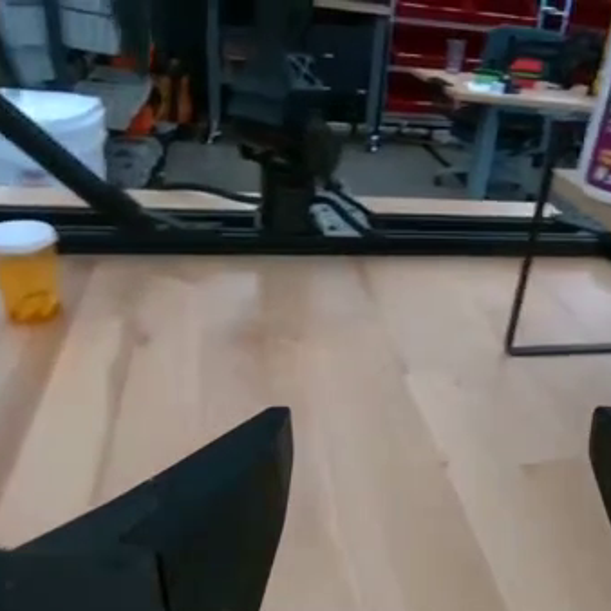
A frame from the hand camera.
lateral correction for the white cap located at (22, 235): Left.
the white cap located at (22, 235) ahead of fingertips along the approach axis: 303 mm.
